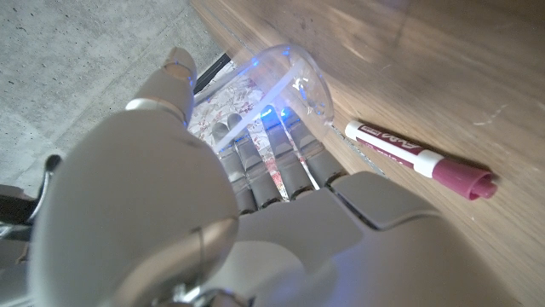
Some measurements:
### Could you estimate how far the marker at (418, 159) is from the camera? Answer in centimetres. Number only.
14.1

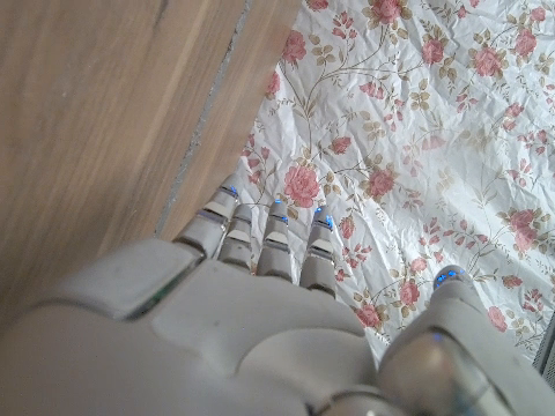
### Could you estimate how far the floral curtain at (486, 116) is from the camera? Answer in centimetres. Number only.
52.1

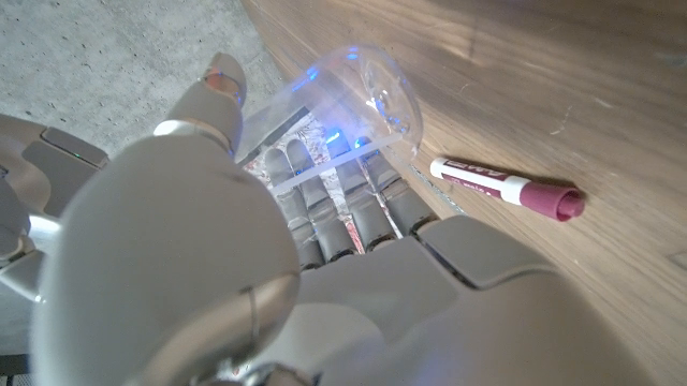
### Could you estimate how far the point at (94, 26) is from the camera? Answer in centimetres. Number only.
56.1

